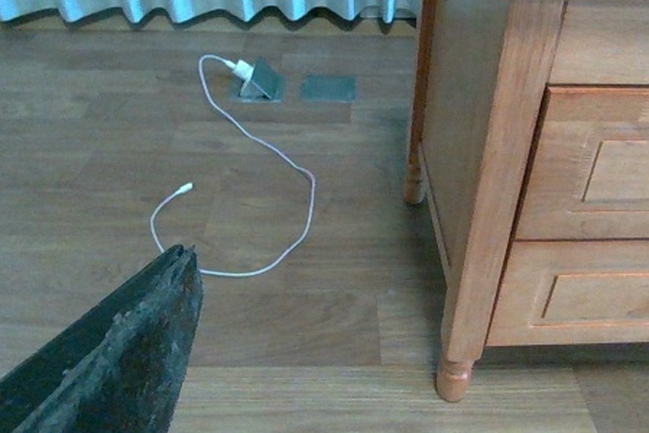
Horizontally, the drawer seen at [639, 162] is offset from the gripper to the right.
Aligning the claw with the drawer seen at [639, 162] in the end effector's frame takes 0.208 metres to the right and 0.170 metres down.
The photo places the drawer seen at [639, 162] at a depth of 0.463 metres.
